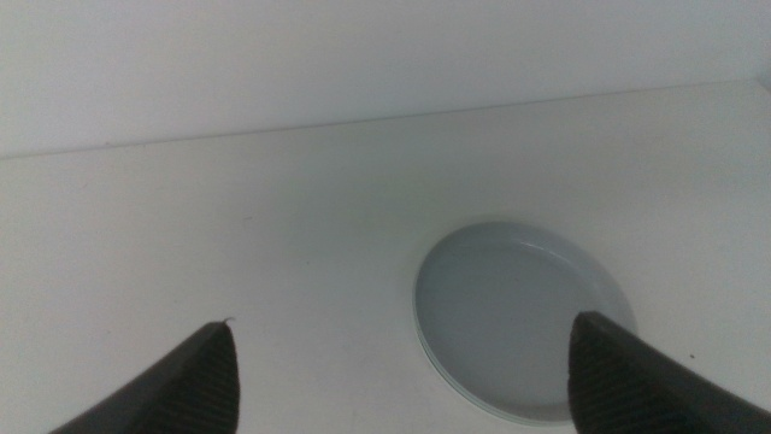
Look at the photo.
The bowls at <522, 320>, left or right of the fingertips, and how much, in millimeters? Just about 117 millimeters to the right.
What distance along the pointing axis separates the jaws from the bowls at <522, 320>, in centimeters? 31.7 centimeters along the approach axis.
